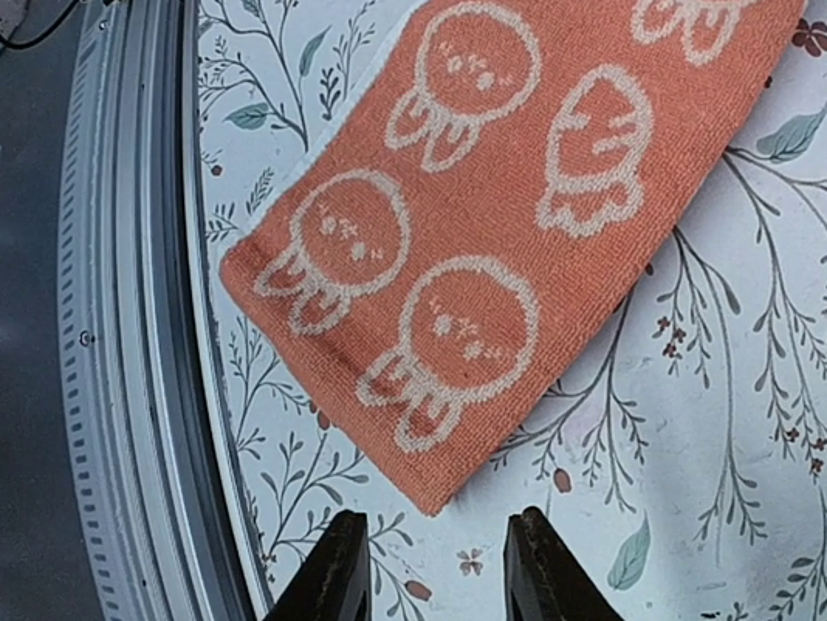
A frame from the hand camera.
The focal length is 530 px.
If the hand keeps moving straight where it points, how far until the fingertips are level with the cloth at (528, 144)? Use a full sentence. Along the gripper's pointing direction, the cloth at (528, 144) lies ahead of the fingertips by 107 millimeters.
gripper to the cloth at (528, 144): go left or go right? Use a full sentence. The side of the gripper that the cloth at (528, 144) is on is the right.
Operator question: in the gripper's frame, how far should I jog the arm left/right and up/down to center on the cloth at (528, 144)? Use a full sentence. To line the gripper up with the cloth at (528, 144) in its own frame, it should move 32 millimeters right and 50 millimeters up.
